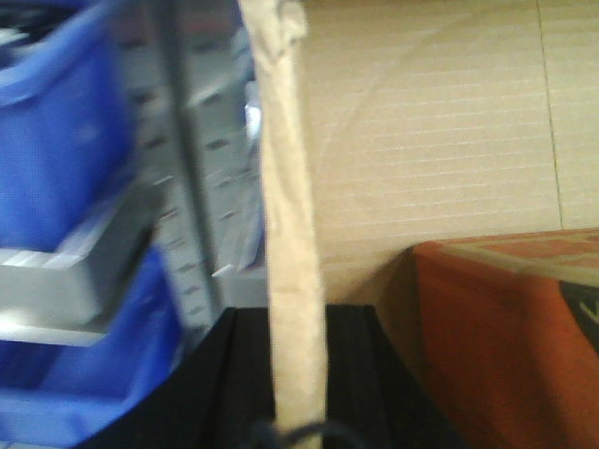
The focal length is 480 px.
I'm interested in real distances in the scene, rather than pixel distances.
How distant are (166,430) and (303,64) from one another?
0.218m

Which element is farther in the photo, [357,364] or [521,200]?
[521,200]

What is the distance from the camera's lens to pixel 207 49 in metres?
0.361

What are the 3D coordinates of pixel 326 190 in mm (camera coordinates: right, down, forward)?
(15, -19, 260)

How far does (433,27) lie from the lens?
9.89 inches

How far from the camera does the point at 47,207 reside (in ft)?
1.291

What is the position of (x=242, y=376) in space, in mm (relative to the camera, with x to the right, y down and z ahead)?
(-10, 28, 88)

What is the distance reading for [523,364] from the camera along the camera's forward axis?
151mm

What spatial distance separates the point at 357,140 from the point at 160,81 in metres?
0.242

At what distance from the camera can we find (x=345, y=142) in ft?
0.847

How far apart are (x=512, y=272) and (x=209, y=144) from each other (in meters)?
0.342

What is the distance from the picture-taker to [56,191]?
0.397 metres

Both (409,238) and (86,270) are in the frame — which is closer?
(409,238)

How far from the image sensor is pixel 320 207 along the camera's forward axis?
0.261 meters

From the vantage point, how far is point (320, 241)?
26.2 centimetres

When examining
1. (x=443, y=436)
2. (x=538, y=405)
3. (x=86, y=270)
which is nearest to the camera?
(x=443, y=436)

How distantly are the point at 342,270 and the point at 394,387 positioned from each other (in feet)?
0.592

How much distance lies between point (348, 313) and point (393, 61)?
18.9cm

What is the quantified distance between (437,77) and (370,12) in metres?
0.050

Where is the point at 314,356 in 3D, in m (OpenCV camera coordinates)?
(0.002, 0.020, 0.074)

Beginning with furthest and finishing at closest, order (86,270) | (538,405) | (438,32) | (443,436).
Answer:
(86,270) > (438,32) > (538,405) > (443,436)

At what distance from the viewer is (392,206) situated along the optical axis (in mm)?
260

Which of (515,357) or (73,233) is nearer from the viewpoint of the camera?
(515,357)
